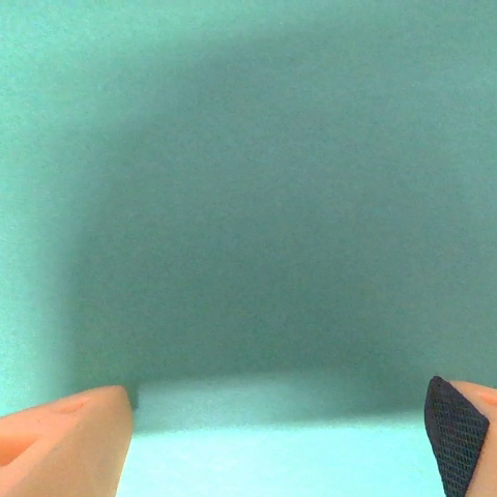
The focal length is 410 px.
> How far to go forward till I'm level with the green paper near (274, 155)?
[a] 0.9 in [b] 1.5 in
[a]
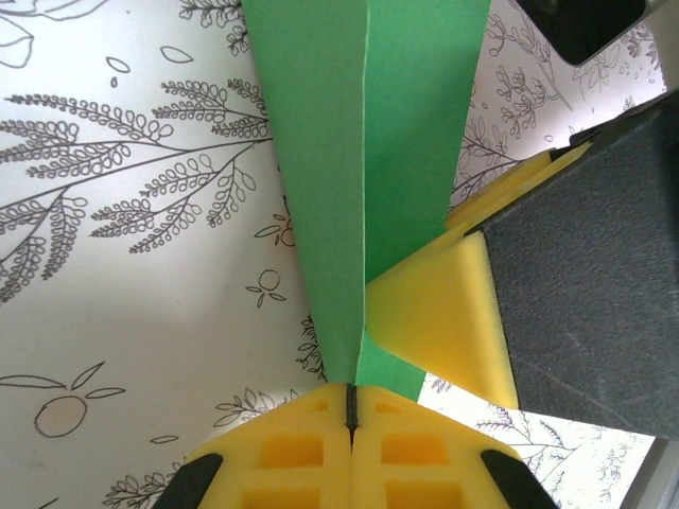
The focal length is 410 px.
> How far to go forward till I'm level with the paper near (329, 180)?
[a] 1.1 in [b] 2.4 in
[a]
